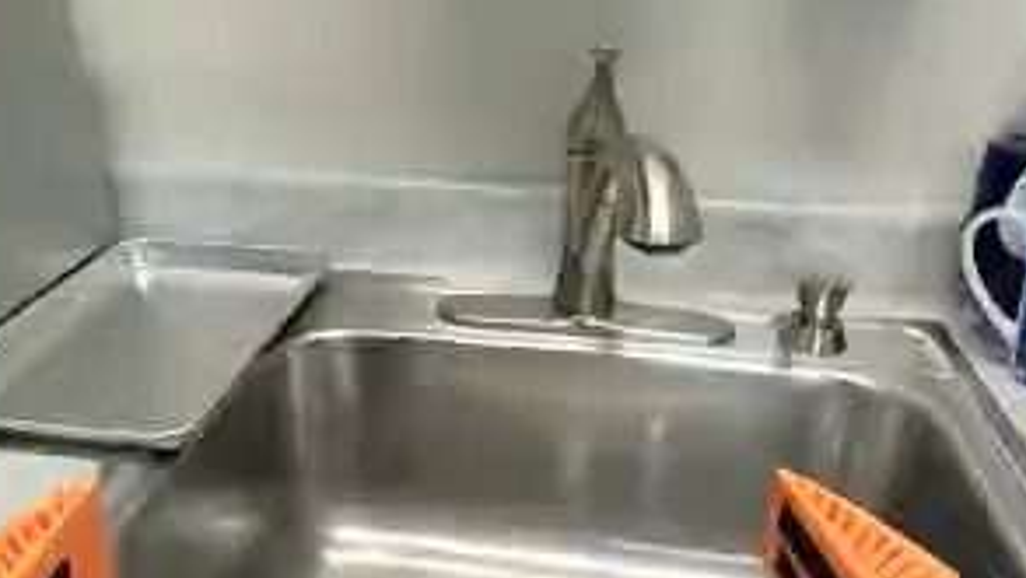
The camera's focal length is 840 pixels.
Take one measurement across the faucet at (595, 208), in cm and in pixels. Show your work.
Real span ≈ 23.1 cm
Endpoints: (587, 327), (606, 48)
Apparent span = √((606 - 587)² + (327 - 48)²) = 280 px
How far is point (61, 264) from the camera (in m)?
0.778
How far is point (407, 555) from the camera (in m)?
0.776
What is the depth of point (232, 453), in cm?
64.8
